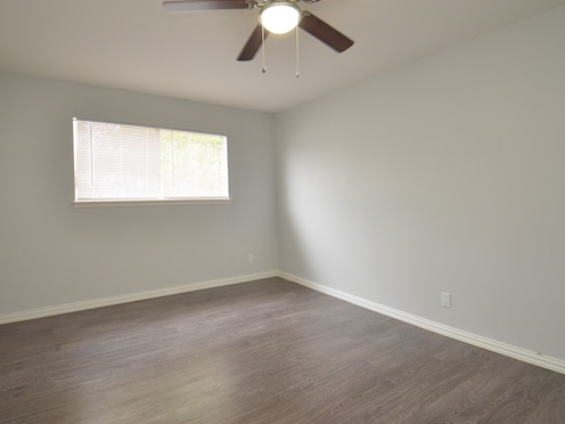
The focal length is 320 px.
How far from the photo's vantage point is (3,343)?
2.63 m

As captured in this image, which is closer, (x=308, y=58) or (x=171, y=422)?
(x=171, y=422)

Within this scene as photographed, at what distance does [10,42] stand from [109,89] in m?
1.10

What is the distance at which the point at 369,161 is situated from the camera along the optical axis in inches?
134

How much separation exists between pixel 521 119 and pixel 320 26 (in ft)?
5.27

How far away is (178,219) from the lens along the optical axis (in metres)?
4.00

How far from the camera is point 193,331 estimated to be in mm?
2891

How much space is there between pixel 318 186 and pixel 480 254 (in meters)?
1.96

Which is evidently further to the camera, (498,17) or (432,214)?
(432,214)

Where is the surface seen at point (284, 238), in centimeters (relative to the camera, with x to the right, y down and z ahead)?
(2, 39, 472)

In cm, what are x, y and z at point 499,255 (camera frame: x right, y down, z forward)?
(163, 33, 248)

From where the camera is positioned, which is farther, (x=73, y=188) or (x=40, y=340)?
(x=73, y=188)

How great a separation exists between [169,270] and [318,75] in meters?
2.83

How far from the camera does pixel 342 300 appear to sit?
373 centimetres

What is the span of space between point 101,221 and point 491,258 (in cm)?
374

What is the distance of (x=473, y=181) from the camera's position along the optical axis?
260cm

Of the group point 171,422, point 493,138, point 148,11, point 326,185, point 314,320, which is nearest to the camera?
point 171,422

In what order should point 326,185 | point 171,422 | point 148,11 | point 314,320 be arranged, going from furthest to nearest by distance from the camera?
1. point 326,185
2. point 314,320
3. point 148,11
4. point 171,422

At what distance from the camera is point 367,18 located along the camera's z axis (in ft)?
7.34

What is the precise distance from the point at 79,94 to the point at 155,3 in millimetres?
1915

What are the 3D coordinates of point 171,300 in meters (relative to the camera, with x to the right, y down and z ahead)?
(-1.30, 1.03, 3.74)

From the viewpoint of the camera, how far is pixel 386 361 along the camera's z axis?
2351 mm

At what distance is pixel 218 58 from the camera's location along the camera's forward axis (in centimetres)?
281
